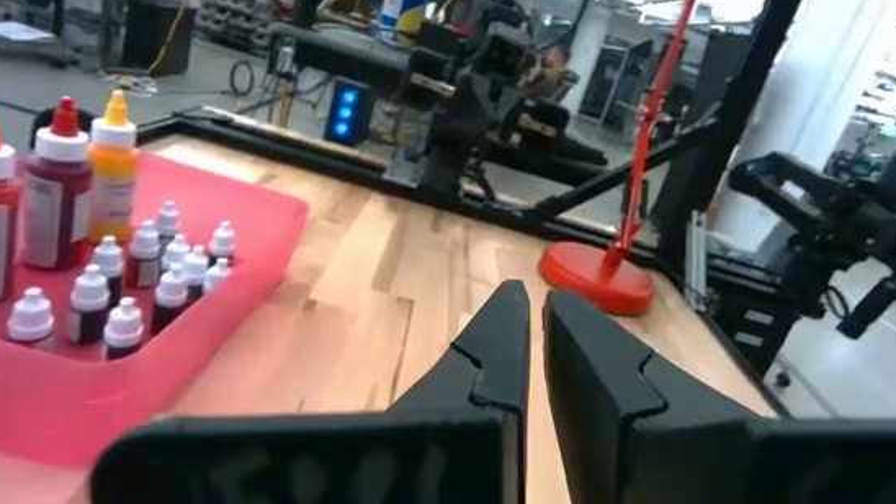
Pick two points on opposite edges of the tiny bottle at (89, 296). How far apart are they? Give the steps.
Real size ≈ 4.4 cm
Edges: (87, 344), (91, 266)
Size in pixels = √((91 − 87)² + (344 − 266)²) = 78 px
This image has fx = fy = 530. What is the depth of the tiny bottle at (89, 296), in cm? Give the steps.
Depth = focal length × real size ÷ size in pixels = 530 × 4.4 ÷ 78 = 29.9 cm
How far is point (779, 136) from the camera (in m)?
2.990
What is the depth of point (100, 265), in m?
0.306
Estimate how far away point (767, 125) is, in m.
3.012
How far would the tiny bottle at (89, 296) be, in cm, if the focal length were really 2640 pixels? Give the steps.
Depth = focal length × real size ÷ size in pixels = 2640 × 4.4 ÷ 78 = 148.9 cm
